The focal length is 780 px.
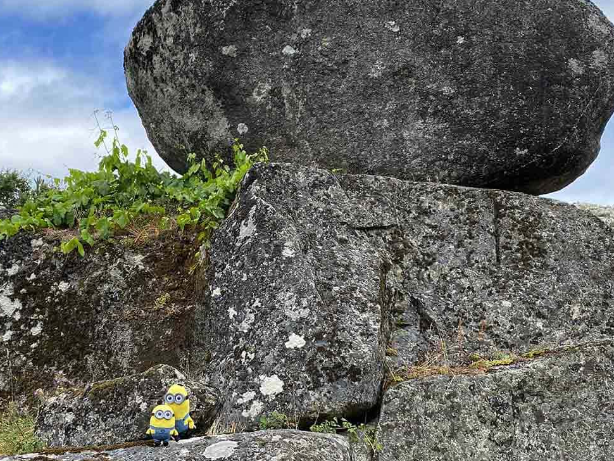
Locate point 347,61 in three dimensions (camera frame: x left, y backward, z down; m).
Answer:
(-0.38, -7.66, -1.64)

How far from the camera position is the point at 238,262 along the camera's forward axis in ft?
19.1

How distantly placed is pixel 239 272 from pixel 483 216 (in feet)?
8.47

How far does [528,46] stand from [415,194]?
2169mm

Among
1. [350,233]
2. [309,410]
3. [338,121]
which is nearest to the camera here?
[309,410]

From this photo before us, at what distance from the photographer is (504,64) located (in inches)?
314

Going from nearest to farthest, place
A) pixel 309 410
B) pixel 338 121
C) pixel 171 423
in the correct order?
1. pixel 171 423
2. pixel 309 410
3. pixel 338 121

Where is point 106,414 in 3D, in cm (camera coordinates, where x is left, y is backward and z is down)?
(132, -499, 121)

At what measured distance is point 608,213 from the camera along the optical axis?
3106 cm

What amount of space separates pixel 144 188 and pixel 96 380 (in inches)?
83.4

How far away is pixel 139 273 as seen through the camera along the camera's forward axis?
6.46m

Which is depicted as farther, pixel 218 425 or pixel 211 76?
pixel 211 76

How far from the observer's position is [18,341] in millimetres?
6198

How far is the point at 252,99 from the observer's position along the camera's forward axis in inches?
303

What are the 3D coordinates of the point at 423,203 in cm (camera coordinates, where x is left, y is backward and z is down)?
(-104, -712, -24)

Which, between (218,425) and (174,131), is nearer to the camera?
(218,425)

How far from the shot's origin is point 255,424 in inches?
197

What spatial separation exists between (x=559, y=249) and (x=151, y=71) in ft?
14.6

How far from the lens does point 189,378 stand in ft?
17.6

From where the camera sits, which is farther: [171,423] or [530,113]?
[530,113]

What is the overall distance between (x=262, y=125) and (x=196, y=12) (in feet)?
4.39

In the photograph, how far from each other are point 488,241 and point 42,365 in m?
4.02

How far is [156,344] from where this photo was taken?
6.09 meters
